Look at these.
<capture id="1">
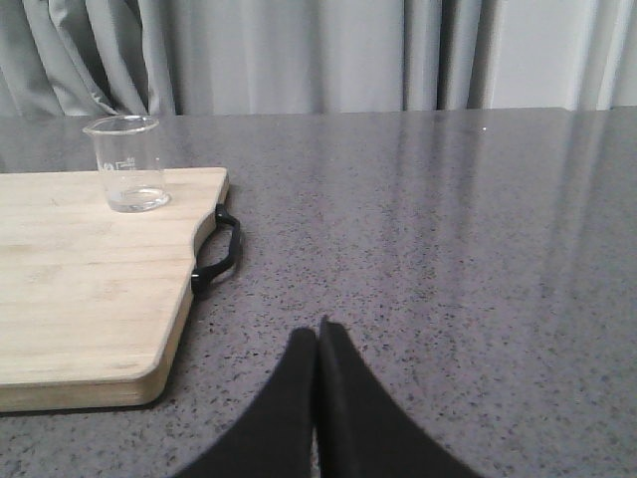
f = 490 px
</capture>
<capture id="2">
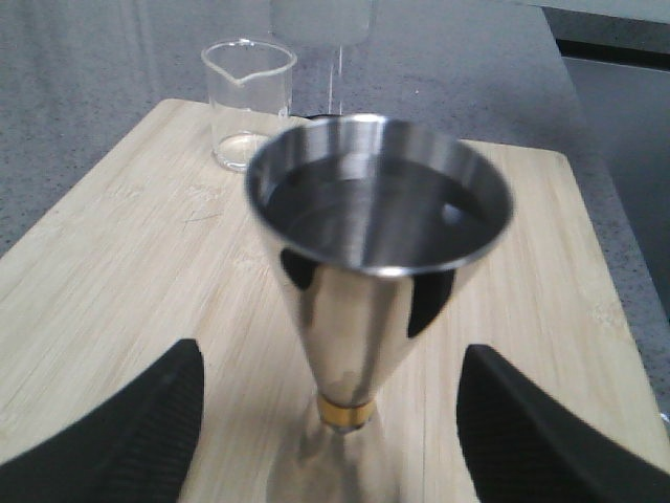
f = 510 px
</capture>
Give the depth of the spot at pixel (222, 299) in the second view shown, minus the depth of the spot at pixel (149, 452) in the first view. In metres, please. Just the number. 0.032
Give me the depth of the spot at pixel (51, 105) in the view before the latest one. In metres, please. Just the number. 0.741
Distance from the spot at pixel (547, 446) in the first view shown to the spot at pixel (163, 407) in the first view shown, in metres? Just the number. 0.156
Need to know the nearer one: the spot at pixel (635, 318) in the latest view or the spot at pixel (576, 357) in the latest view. spot at pixel (576, 357) in the latest view
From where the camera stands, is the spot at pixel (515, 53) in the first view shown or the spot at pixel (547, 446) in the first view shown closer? spot at pixel (547, 446) in the first view shown
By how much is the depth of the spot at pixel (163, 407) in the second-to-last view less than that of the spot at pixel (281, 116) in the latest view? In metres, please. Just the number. 0.077
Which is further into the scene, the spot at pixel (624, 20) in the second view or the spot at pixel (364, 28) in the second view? spot at pixel (624, 20) in the second view
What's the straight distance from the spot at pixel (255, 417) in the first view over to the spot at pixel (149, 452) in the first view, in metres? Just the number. 0.137
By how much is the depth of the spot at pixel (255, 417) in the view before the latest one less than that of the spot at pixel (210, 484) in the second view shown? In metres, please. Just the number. 0.085
